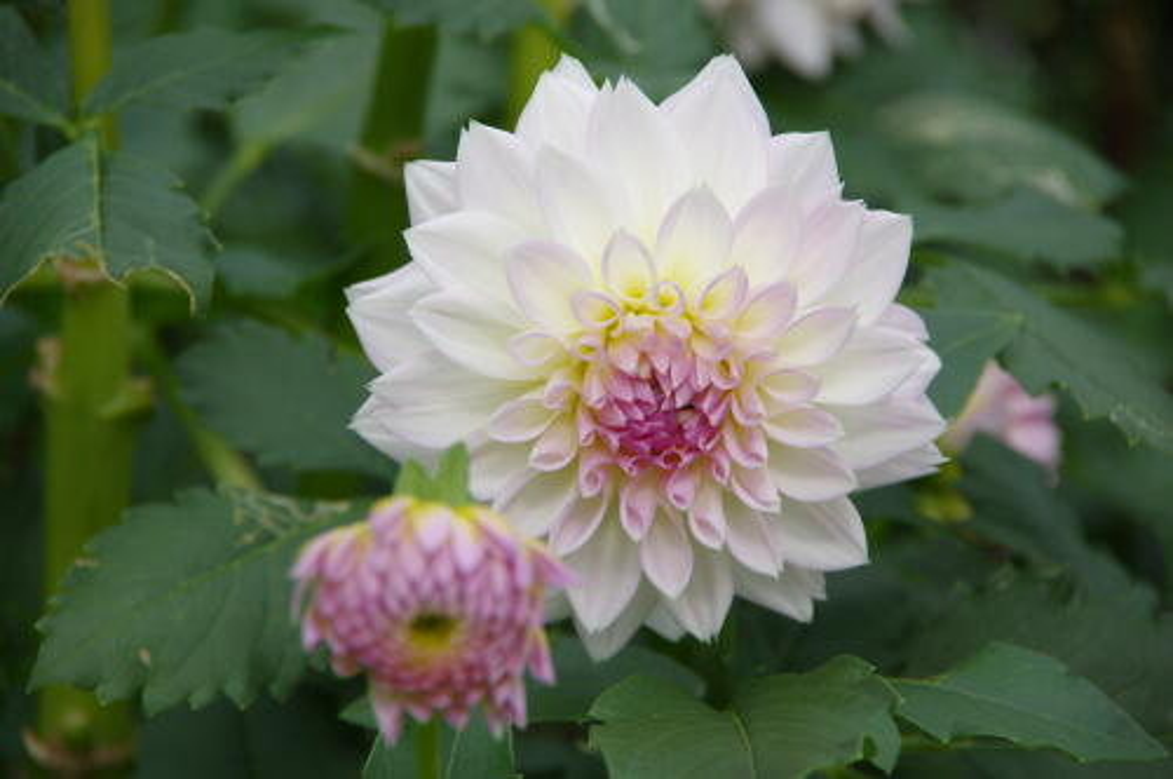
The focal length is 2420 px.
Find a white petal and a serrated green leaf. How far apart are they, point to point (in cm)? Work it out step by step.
White petal: at (723, 130), depth ≈ 46.1 cm
Serrated green leaf: at (186, 601), depth ≈ 49.2 cm
Gap across the image ≈ 14.2 cm
Depth gap = 49.2 - 46.1 = 3.1 cm
Distance = √(gap across the image² + depth gap²) = √(14.2² + 3.1²) = 14.5 cm
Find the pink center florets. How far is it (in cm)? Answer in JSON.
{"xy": [660, 418], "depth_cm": 45.1}
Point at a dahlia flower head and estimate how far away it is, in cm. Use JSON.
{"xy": [655, 348], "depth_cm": 45.2}
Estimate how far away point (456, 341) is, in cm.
44.7
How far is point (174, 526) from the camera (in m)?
0.509
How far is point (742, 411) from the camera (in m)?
0.452
